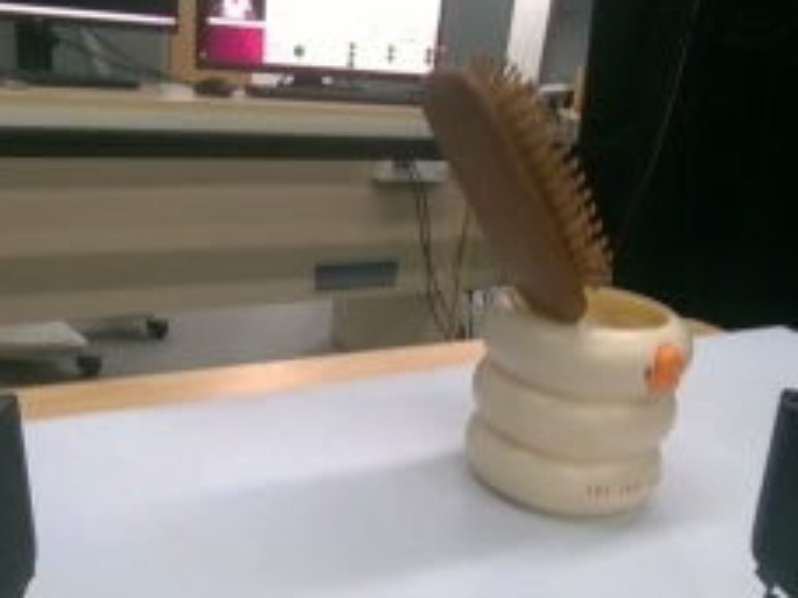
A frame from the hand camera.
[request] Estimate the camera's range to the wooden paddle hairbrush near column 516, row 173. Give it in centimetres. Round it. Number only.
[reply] 31
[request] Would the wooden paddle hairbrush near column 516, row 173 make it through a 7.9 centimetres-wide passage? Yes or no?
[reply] yes
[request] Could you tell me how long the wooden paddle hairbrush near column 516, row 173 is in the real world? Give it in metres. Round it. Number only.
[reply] 0.12
